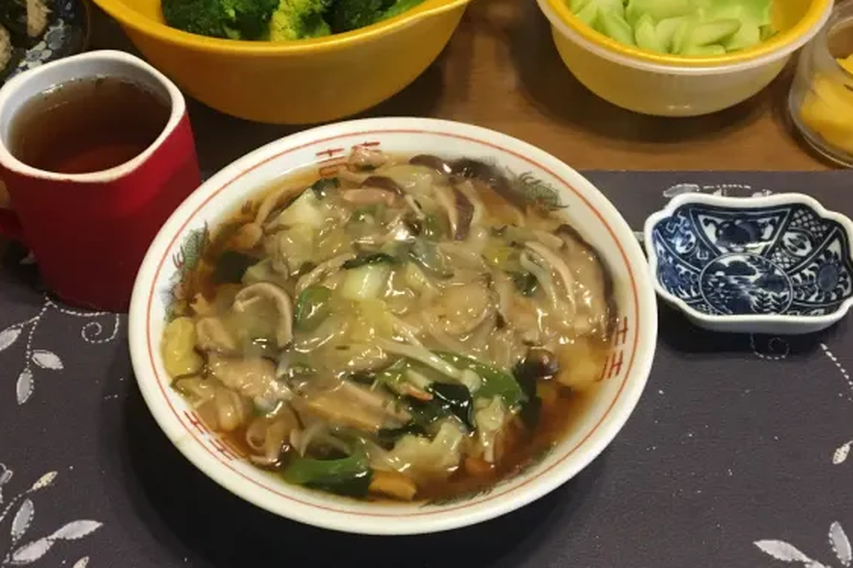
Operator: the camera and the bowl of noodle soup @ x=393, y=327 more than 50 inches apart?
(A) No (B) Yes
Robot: (A)
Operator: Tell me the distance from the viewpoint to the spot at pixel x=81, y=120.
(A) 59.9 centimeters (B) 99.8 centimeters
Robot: (A)
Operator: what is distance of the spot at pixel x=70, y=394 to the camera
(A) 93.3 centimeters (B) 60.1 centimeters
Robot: (B)
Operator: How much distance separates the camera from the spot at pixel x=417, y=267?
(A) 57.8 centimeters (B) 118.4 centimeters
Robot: (A)
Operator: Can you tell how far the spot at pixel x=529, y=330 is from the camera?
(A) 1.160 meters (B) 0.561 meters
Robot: (B)
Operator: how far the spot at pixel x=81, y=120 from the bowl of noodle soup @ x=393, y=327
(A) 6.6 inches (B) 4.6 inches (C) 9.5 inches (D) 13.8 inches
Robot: (A)
